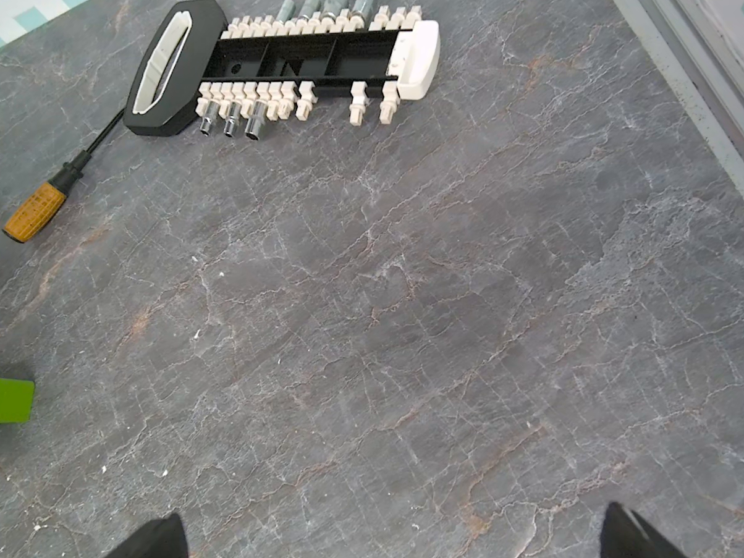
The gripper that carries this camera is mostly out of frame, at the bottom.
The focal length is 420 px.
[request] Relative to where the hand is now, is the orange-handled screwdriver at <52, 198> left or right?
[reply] left
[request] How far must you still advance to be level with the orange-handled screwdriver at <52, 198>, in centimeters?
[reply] 31.4 centimeters
